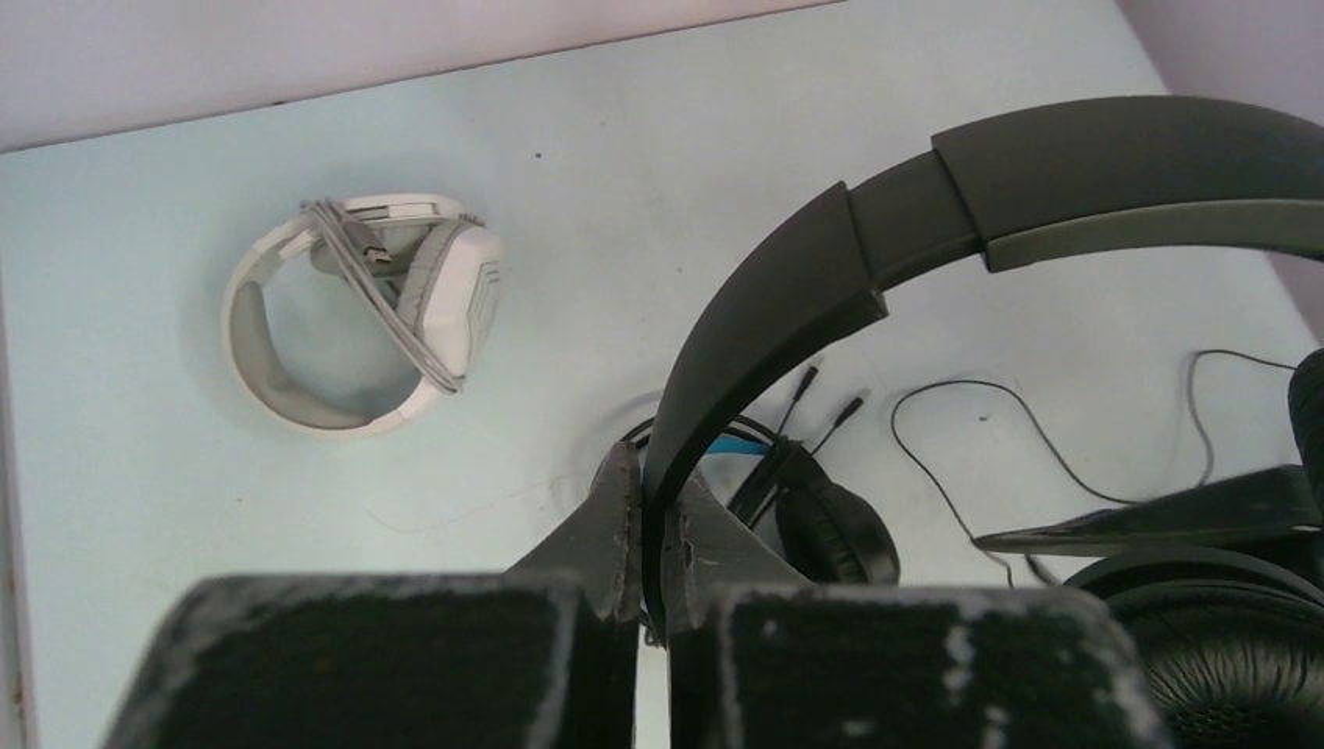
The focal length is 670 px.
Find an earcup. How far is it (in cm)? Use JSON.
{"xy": [834, 534], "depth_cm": 44.6}
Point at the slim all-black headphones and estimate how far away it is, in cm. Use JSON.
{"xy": [1078, 178], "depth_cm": 6.9}
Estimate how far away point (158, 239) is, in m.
0.544
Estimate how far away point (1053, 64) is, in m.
0.708
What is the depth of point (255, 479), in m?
0.502
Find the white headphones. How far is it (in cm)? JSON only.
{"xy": [425, 242], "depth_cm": 46.6}
